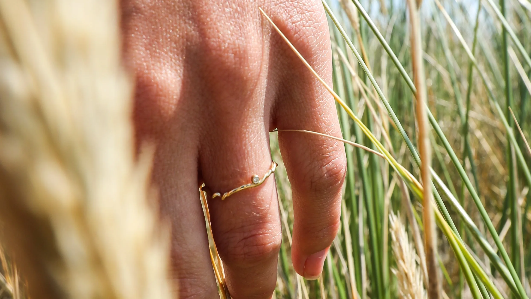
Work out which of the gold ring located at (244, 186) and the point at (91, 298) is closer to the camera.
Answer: The point at (91, 298)
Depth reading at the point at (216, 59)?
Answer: 177 mm
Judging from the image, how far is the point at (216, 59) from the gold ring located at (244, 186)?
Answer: 34 mm
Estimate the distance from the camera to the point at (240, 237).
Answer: 195 mm
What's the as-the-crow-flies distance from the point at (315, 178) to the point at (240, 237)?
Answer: 30 mm
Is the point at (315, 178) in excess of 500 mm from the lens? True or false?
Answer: False
